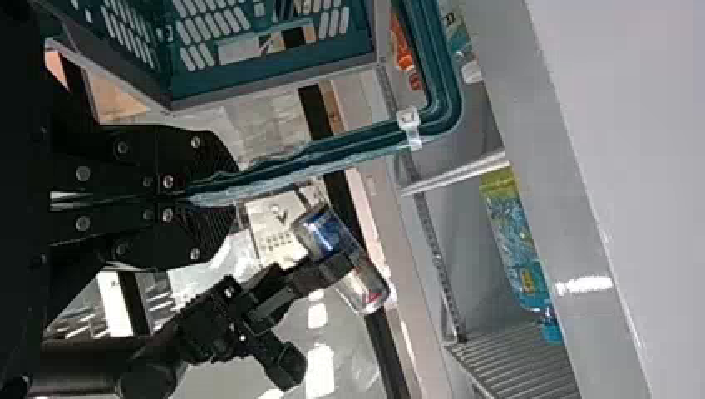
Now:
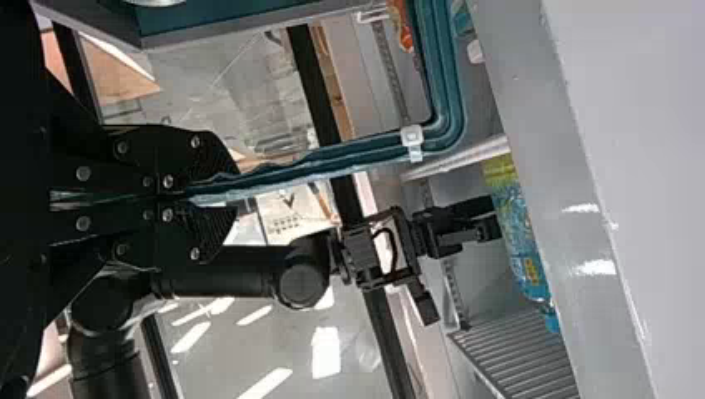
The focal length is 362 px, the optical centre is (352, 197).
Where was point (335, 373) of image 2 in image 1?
[329, 393]
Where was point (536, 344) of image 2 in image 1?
[533, 356]
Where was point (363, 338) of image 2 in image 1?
[360, 353]
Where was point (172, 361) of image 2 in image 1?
hidden
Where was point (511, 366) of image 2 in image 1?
[509, 377]
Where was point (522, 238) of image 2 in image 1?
[518, 250]
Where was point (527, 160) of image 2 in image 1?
[527, 173]
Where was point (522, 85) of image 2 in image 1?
[522, 105]
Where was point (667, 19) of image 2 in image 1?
[647, 48]
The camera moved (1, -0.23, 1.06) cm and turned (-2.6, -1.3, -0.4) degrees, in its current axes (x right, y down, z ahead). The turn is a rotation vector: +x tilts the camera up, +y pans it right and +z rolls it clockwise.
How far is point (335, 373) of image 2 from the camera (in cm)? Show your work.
In image 1: (329, 393)
Lens distortion: small
With the camera's turn undone = (329, 393) rotated by (2.6, 1.3, 0.4) degrees = (336, 372)
Parallax in x = 336 - 335 = 1 px, too small to triangulate
Depth ≈ 73.3 cm
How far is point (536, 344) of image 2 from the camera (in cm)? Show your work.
In image 1: (533, 356)
Lens distortion: small
With the camera's turn undone = (533, 356) rotated by (2.6, 1.3, 0.4) degrees = (539, 340)
Parallax in y = 340 - 344 = -4 px, too small to triangulate
Depth ≈ 51.0 cm
